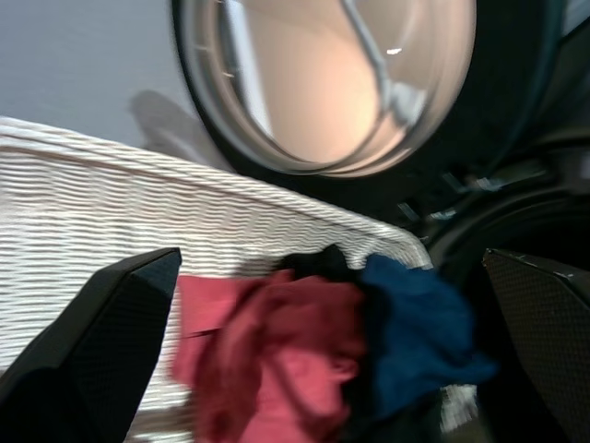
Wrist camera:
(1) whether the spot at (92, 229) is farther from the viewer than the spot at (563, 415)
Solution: yes
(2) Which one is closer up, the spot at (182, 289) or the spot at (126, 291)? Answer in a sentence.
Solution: That's the spot at (126, 291).
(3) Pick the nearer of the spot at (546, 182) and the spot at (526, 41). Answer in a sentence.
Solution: The closer one is the spot at (526, 41).
